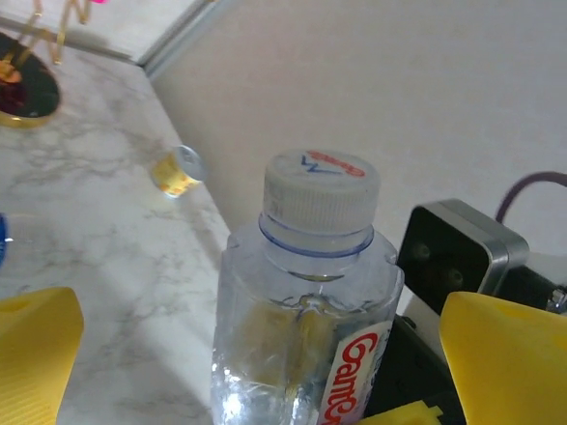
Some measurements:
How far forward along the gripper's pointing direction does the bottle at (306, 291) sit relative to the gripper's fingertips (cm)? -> I'd say 1.2 centimeters.
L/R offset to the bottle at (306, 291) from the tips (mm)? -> About 13 millimeters to the right, I think.
